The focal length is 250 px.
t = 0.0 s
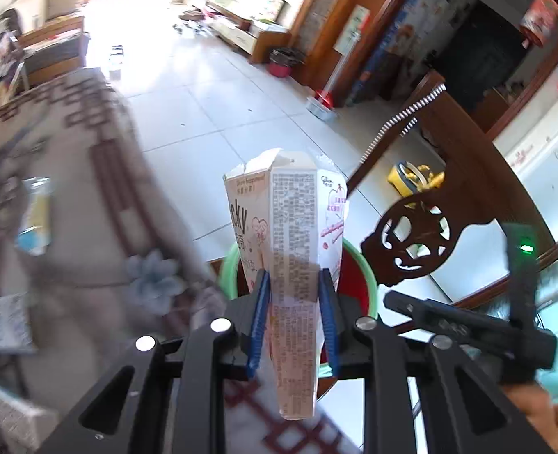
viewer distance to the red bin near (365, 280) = 401mm.
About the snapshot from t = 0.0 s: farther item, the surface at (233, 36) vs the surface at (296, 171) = The surface at (233, 36).
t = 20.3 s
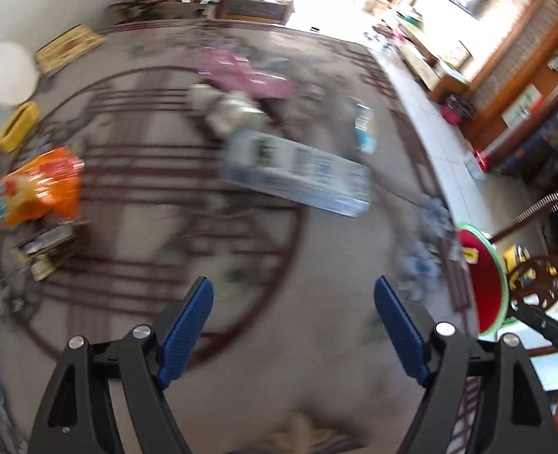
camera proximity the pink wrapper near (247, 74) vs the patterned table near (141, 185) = The patterned table.
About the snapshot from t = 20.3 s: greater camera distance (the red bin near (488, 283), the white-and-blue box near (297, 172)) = The red bin.
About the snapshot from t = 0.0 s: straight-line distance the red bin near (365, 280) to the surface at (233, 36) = 2710mm.
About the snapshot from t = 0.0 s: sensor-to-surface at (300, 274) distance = 117mm.
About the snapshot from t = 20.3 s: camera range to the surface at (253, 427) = 169mm.
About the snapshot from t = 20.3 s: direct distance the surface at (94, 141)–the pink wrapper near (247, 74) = 222mm.
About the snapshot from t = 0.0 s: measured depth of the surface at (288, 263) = 117mm.
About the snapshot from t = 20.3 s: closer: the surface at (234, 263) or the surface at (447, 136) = The surface at (234, 263).
